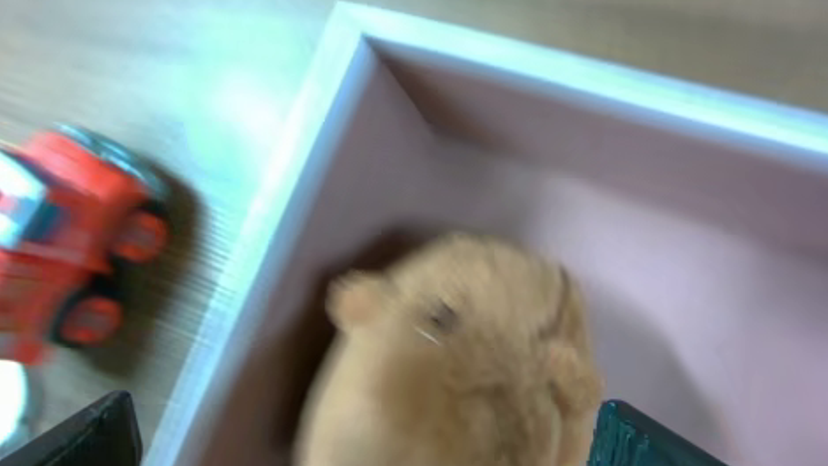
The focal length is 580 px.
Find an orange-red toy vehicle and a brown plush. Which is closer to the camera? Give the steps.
Orange-red toy vehicle: pixel (41, 216), depth ≈ 21.5 cm
Brown plush: pixel (454, 401), depth ≈ 13.2 cm
Compare the depths: 13.2 < 21.5
Closer: brown plush
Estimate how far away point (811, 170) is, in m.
0.122
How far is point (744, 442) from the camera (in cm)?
17.9
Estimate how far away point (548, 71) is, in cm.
13.5
